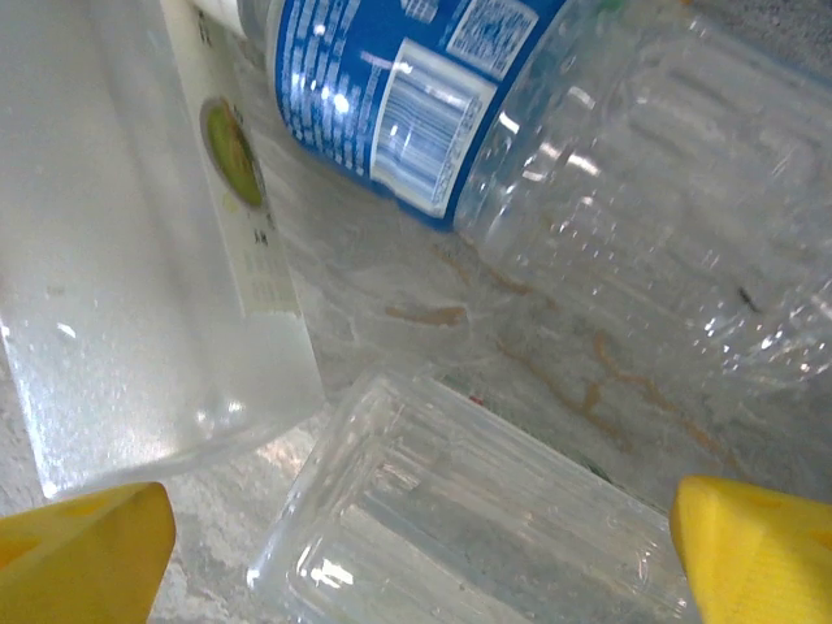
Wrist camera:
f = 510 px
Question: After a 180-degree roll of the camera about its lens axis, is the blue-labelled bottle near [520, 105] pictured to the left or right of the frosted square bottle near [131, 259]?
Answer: left

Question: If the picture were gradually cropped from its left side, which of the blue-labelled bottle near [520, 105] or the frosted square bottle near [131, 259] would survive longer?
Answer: the blue-labelled bottle

